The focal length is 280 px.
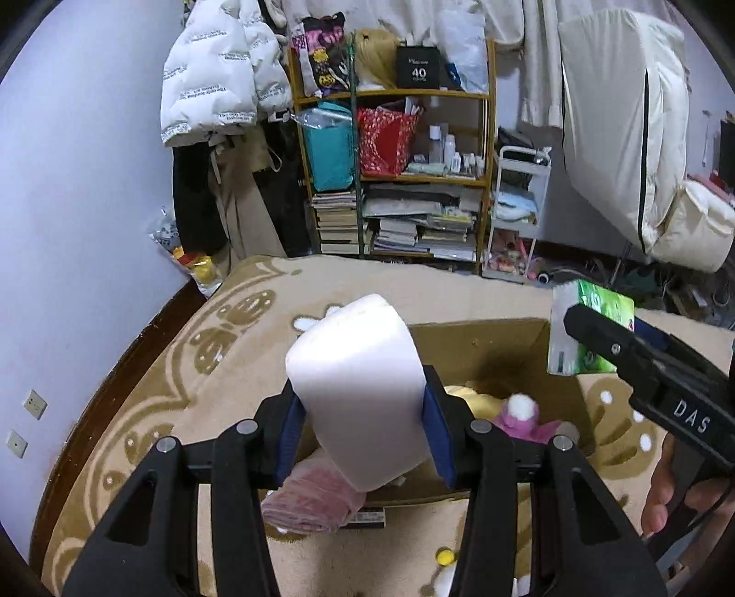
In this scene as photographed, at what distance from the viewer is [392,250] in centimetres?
113.0

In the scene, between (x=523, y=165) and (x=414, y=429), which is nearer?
(x=414, y=429)

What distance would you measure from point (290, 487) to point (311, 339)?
0.093 m

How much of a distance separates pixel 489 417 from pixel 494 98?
924 mm

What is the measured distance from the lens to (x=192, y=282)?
1.174 m

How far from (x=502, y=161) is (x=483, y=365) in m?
0.792

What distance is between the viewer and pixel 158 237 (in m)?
0.867

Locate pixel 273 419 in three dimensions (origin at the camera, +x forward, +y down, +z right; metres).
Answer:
(0.083, 0.039, -0.029)

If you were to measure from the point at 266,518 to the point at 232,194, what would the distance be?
1069 mm

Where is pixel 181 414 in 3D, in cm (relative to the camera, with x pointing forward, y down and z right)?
(29.2, 15.0, -23.7)

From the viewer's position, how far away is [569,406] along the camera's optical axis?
18.8 cm

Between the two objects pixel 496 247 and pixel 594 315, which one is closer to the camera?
pixel 594 315

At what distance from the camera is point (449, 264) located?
1143 mm

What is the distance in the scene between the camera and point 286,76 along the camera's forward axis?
707 mm

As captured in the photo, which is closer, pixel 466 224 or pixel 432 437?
pixel 432 437

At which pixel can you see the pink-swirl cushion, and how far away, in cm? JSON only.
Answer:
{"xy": [318, 496], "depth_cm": 12.1}

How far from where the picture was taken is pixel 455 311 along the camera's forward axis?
0.422 metres

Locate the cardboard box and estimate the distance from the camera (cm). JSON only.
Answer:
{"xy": [496, 335], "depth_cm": 25.3}

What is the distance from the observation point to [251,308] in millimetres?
464
